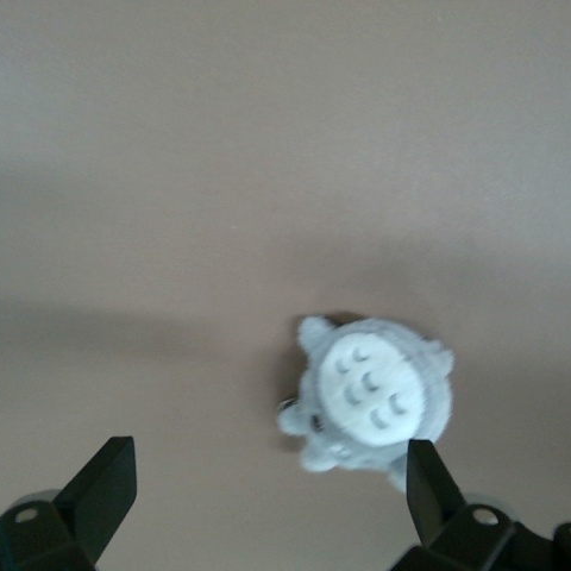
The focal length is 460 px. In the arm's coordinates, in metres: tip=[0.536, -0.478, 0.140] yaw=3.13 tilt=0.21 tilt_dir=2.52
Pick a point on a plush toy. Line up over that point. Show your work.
Plush toy: pixel (374, 387)
Where the gripper would land: (245, 342)
Error right in the image ≈ 0.066 m
Error up in the image ≈ -0.010 m
Image right, in the arm's axes = (cos(yaw), sin(yaw)) = (cos(3.13), sin(3.13)) = (-1.000, 0.012)
Image up, in the arm's axes = (-sin(yaw), cos(yaw)) = (-0.012, -1.000)
Move = error right × image right + error up × image up = 0.066 × (-1.000, 0.012) + (-0.010) × (-0.012, -1.000) = (-0.066, 0.011) m
Target = tip + move = (0.536, -0.478) + (-0.066, 0.011) = (0.470, -0.467) m
Distance to move = √((-0.066)² + 0.011²) = 0.067 m
Lined up already (within 0.02 m)? 0.067 ≥ 0.02, so no
